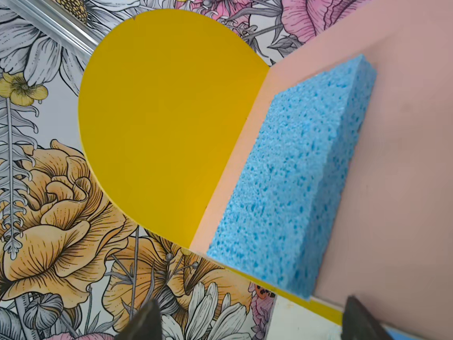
[request] What distance lies between the light blue sponge located at [289, 177] and the tips of the gripper?
[reply] 65 mm
